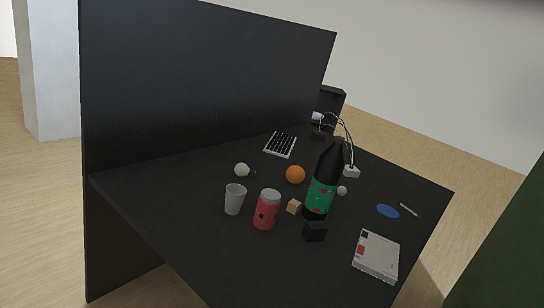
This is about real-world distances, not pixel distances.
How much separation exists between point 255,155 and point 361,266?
71.5 centimetres

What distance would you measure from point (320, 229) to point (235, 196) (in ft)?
0.933

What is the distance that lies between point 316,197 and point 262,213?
20.7 cm

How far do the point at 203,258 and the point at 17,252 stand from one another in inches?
45.61

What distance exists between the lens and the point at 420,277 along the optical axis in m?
1.902

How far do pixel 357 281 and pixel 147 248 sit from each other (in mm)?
966

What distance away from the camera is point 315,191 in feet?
3.402

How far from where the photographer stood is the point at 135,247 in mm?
1341

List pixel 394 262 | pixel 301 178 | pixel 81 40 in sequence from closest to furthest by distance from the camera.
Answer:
pixel 81 40
pixel 394 262
pixel 301 178

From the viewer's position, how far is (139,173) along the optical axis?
1.098 meters

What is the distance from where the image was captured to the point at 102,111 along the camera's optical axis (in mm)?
968

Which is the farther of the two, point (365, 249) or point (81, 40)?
point (365, 249)

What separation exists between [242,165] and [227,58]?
1.469 feet

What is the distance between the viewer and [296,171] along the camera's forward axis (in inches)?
49.39

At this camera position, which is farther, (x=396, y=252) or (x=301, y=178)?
(x=301, y=178)

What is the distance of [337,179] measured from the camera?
101.5cm

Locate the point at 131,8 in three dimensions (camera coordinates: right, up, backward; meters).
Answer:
(-0.410, 0.425, -0.902)

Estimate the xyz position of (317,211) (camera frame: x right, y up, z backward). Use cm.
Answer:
(15.7, -19.7, -105.8)

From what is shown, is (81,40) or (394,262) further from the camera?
(394,262)

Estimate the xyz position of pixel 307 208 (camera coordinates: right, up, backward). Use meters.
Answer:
(0.124, -0.188, -1.074)

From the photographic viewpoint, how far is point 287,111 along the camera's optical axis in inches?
71.43

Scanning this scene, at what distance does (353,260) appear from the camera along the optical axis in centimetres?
93.5

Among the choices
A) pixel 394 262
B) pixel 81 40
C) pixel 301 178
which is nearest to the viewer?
pixel 81 40
